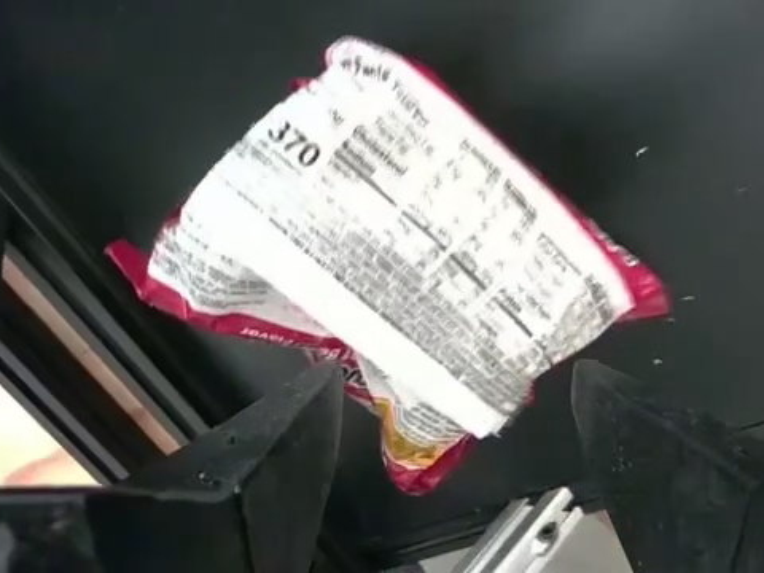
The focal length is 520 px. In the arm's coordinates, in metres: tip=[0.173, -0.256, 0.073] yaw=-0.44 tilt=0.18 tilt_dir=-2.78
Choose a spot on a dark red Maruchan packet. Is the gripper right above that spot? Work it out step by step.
Dark red Maruchan packet: at (406, 253)
Where the gripper would land: (460, 368)
Error right in the picture ~ -0.013 m
Error up in the picture ~ 0.025 m
Picture right, in the arm's axes = (cos(yaw), sin(yaw)) = (cos(-0.44), sin(-0.44)) = (0.905, -0.426)
Picture up, in the arm's axes = (-sin(yaw), cos(yaw)) = (0.426, 0.905)
Move = error right * picture right + error up * picture up = -0.013 * (0.905, -0.426) + 0.025 * (0.426, 0.905) = (-0.001, 0.028) m
Goal = tip + move = (0.173, -0.256) + (-0.001, 0.028) = (0.172, -0.228) m
Distance to move = sqrt((-0.001)**2 + 0.028**2) = 0.028 m
Lined up (within 0.02 m)? 0.028 >= 0.02, so no
